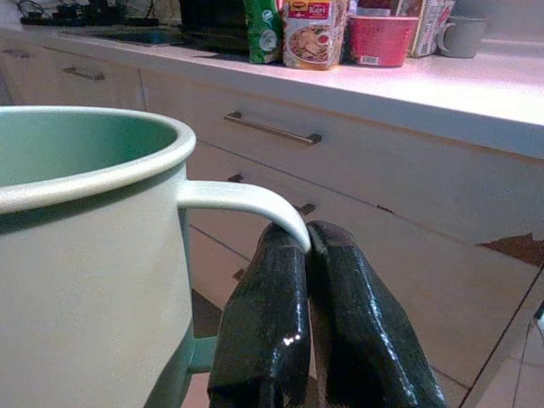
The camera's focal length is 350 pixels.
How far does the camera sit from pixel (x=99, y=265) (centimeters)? approximately 7.4 centimeters
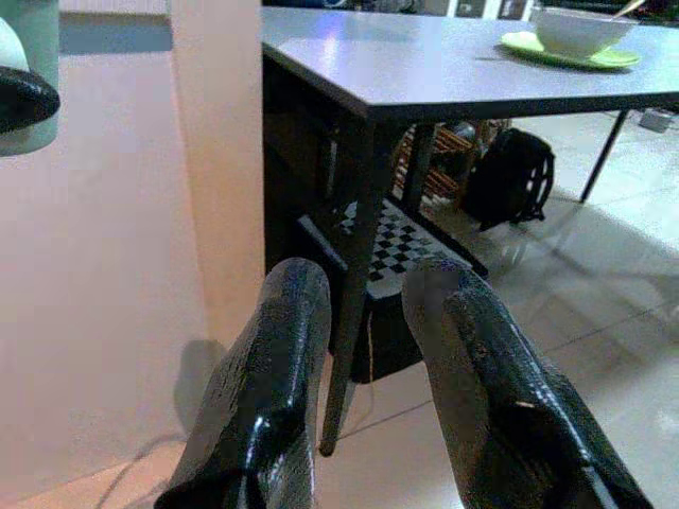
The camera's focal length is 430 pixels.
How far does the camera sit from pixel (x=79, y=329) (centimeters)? approximately 60.5 centimeters
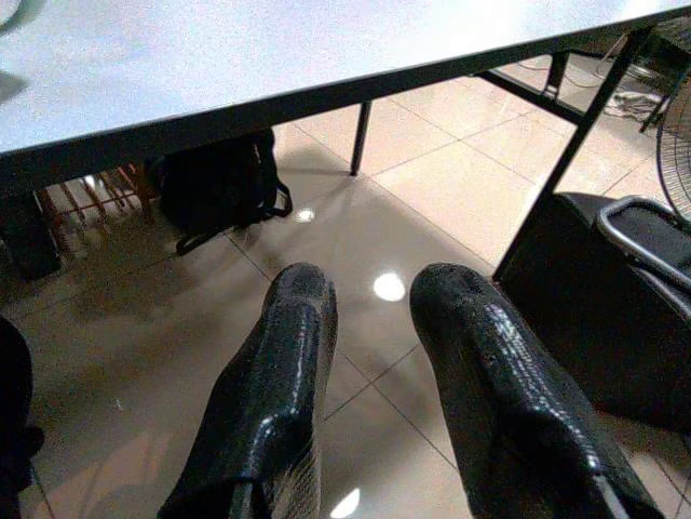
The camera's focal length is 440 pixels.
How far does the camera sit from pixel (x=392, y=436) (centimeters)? approximately 84.4 centimeters
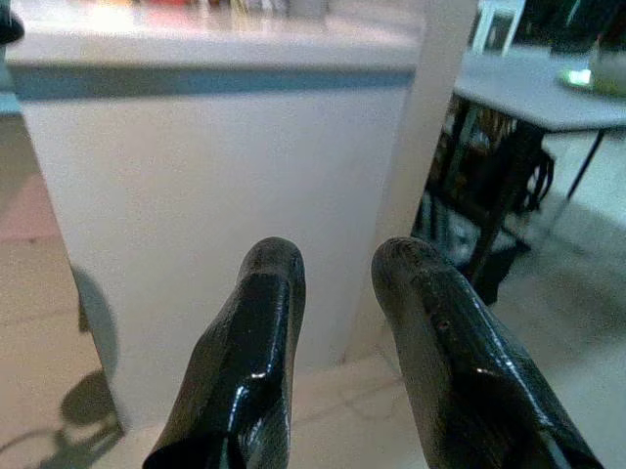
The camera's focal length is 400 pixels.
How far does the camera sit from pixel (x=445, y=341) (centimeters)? approximately 6.3 centimeters
